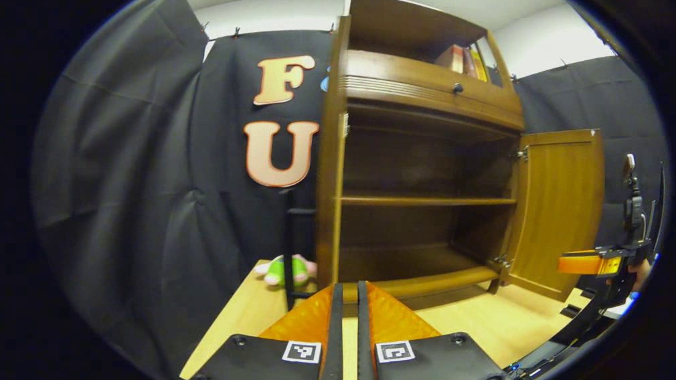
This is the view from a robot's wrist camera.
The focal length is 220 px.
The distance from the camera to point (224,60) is 31.5 inches.
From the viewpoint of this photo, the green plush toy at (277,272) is 24.4 inches away.
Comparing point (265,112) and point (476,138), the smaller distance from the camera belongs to point (476,138).
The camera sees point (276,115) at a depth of 33.8 inches.
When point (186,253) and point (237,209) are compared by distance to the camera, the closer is point (186,253).
